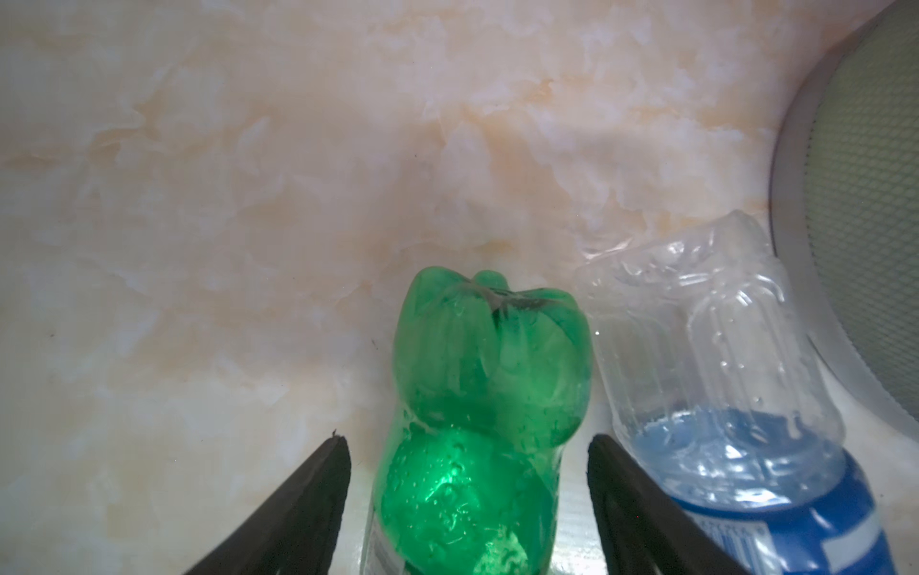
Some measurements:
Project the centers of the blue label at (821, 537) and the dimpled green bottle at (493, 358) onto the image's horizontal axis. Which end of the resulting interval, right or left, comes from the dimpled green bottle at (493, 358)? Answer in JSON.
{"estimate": "left"}
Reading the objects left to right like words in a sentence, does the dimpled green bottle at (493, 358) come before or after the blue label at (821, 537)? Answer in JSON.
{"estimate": "before"}
